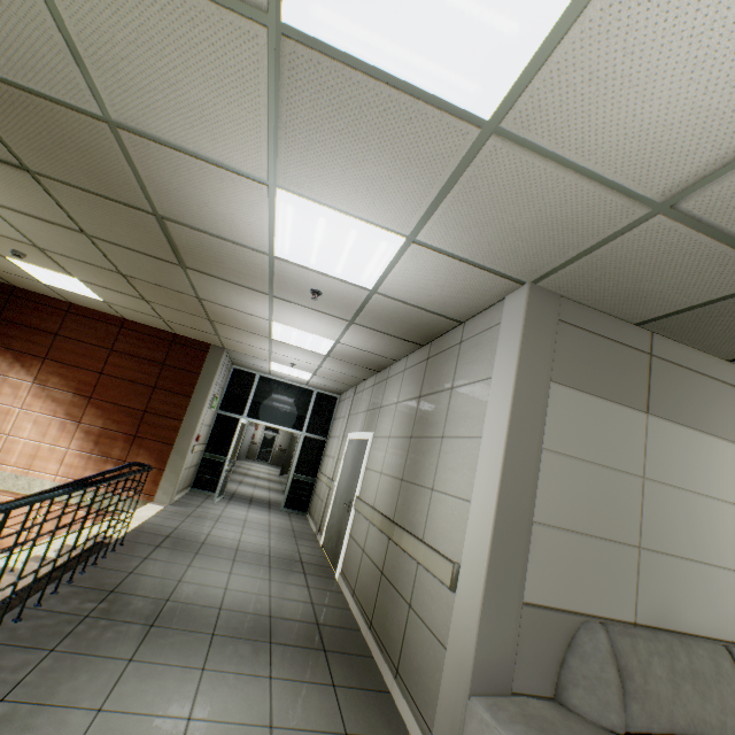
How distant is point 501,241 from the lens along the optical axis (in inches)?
95.3

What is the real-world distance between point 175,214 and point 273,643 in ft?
12.6

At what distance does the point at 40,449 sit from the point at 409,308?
24.5 ft

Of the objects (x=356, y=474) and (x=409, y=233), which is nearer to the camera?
(x=409, y=233)

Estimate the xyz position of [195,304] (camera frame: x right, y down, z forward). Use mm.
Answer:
(-2539, -925, 5434)

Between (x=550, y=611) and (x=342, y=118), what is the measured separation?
3177mm

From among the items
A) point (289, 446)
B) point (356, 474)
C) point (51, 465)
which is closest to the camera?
point (356, 474)

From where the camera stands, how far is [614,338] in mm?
2957

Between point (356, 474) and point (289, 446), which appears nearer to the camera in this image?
point (356, 474)

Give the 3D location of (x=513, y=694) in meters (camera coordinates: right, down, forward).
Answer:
(0.89, 2.00, 2.25)

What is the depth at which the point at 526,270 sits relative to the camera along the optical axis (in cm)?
265

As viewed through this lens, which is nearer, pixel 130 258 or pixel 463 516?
pixel 463 516

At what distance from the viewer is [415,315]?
388 centimetres

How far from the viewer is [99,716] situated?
2.08 m

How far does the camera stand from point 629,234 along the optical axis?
2.09m

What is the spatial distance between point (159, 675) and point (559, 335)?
3.75 metres

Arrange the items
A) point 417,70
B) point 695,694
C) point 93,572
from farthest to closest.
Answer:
point 93,572 > point 695,694 > point 417,70

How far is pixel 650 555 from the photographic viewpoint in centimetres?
267

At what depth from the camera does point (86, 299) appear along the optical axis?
6.75 m

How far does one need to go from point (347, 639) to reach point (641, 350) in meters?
3.81

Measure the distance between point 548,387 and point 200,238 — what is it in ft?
10.6

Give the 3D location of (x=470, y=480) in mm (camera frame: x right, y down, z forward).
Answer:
(790, 869, 2824)

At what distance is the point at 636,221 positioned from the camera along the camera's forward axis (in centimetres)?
201
